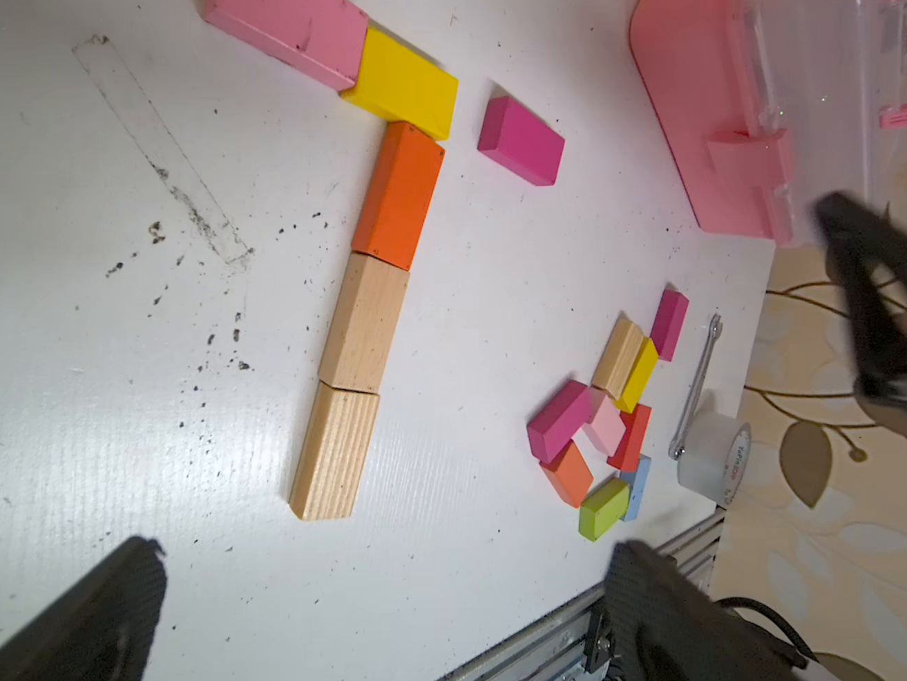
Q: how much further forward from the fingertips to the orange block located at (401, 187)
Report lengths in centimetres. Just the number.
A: 15.5
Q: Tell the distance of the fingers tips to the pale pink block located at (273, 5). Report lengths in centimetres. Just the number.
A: 17.3
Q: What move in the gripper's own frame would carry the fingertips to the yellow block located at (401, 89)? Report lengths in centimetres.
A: 0.6 right, 7.3 up, 16.5 forward
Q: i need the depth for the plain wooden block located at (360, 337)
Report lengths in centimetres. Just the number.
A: 21.8
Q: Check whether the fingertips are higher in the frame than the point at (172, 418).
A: no
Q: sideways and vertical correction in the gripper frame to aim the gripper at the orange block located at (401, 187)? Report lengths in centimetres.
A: 0.7 right, 3.3 up
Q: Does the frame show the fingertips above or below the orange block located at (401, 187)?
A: below
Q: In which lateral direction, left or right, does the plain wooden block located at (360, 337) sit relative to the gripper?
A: left
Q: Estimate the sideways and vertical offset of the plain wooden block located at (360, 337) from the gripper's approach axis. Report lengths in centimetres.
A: 1.3 left, 2.6 down
